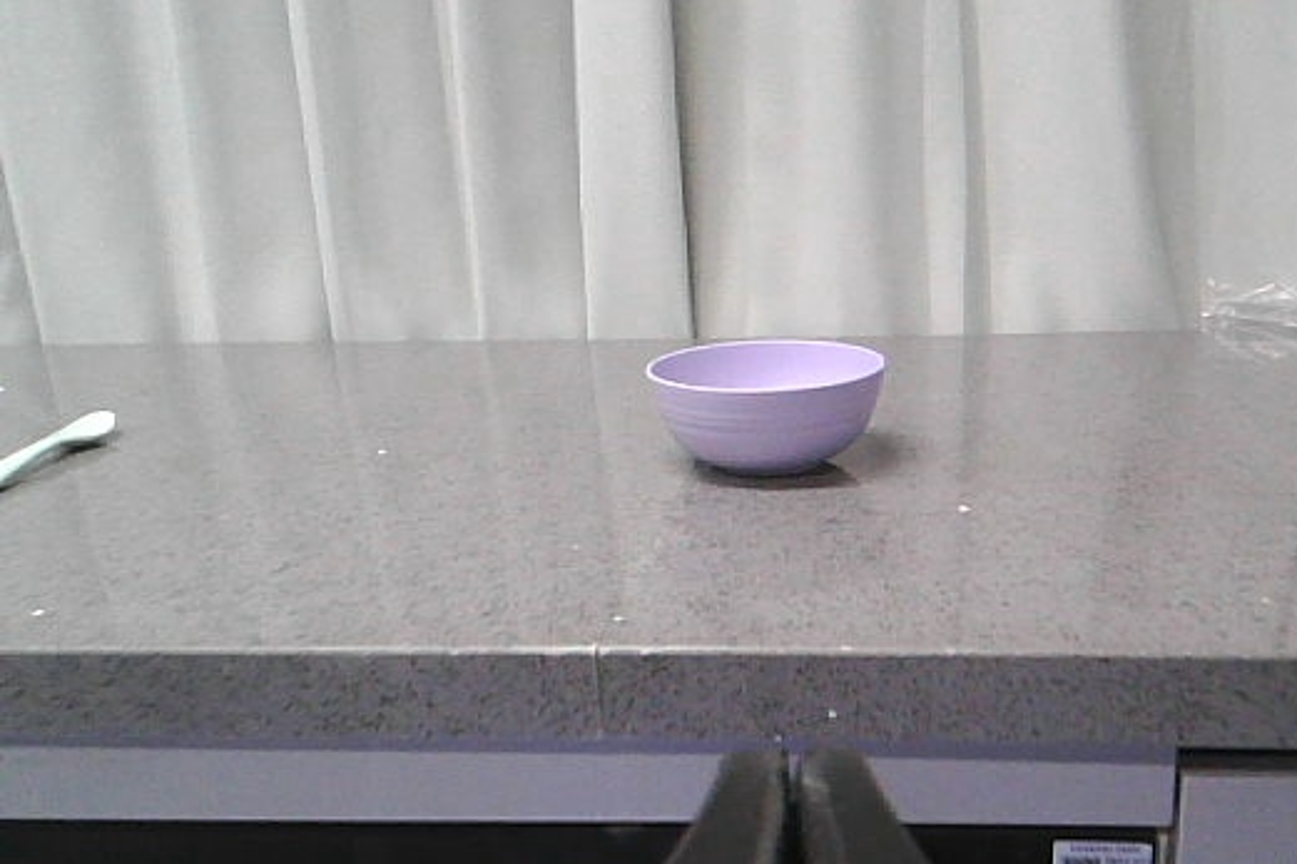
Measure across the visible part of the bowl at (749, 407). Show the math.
Actual size ≈ 11.2 cm
Endpoints: (660, 407), (872, 407)
Size in the image = 872 − 660 = 212 px
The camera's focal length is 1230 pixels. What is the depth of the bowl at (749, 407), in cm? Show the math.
Depth = focal length × actual size / size in the image = 1230 × 11.2 / 212 = 65.0 cm
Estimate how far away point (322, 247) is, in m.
1.08
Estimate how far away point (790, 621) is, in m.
0.49
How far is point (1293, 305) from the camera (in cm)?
102.6
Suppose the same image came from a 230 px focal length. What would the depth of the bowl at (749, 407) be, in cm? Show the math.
Depth = focal length × actual size / size in the image = 230 × 11.2 / 212 = 12.2 cm
